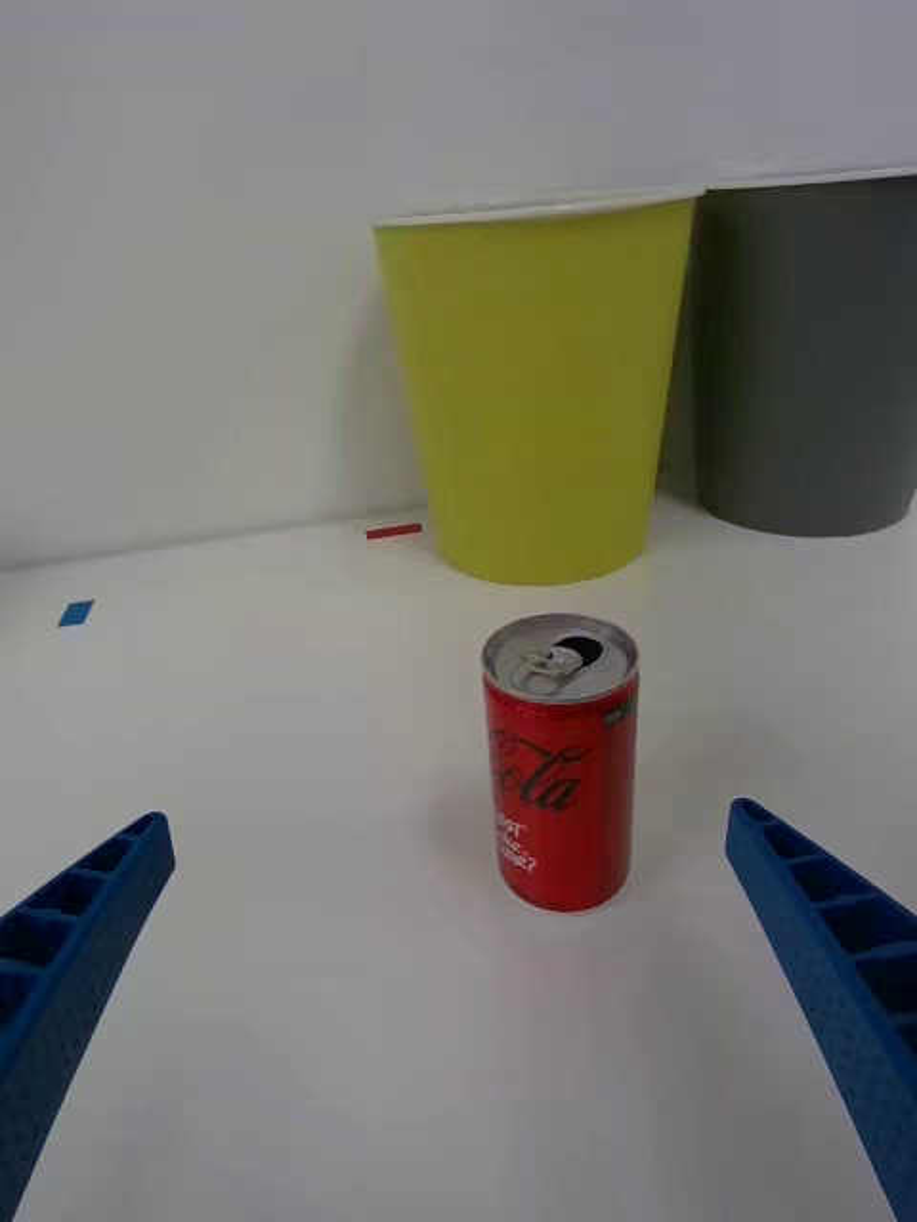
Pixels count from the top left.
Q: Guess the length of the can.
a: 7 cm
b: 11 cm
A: b
